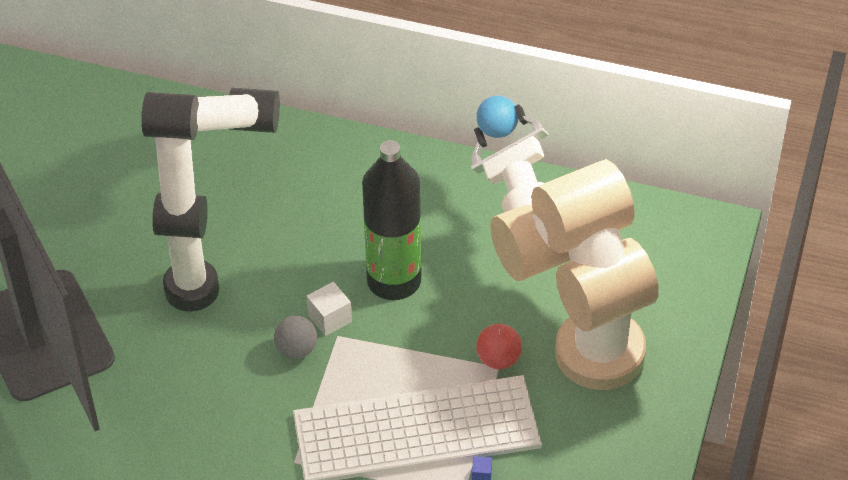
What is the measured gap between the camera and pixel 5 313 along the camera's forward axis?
3.087 metres

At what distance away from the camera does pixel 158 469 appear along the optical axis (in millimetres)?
2907

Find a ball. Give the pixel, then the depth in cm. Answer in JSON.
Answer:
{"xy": [497, 116], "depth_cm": 303.4}

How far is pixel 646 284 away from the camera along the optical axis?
2868 millimetres

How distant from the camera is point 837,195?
13.820 ft

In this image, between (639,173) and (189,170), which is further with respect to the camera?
(639,173)

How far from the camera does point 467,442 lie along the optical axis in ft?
9.558

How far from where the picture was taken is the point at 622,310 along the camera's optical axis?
2.871 m

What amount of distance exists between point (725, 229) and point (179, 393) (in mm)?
929

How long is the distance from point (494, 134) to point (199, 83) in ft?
2.174

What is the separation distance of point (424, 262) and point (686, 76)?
4.849ft

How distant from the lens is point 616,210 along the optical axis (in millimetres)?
2841

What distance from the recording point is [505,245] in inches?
115.65

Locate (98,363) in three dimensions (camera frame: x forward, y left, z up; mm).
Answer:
(3022, 504, -191)

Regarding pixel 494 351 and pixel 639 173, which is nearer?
pixel 494 351

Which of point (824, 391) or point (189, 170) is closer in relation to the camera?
point (189, 170)

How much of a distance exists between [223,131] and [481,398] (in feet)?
2.363

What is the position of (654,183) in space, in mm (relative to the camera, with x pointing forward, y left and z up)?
(3301, -390, 96)
